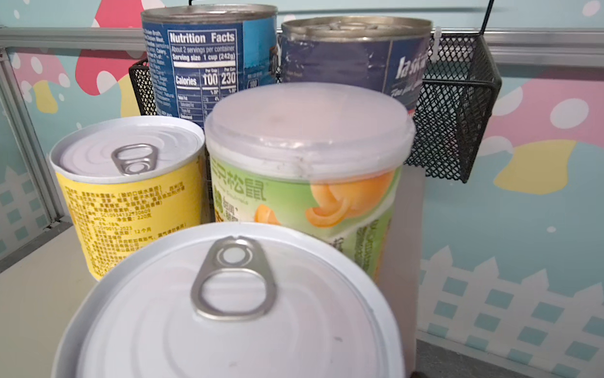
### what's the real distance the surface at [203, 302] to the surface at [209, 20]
About 0.147 m.

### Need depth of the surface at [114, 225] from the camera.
About 0.134 m.

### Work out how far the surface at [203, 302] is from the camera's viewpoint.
About 0.075 m.

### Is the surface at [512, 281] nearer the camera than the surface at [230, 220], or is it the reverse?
The surface at [230, 220].

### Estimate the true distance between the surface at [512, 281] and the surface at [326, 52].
About 0.515 m.

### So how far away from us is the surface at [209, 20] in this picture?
About 0.170 m.

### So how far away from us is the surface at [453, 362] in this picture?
About 0.547 m.

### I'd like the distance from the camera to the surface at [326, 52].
About 0.155 m.

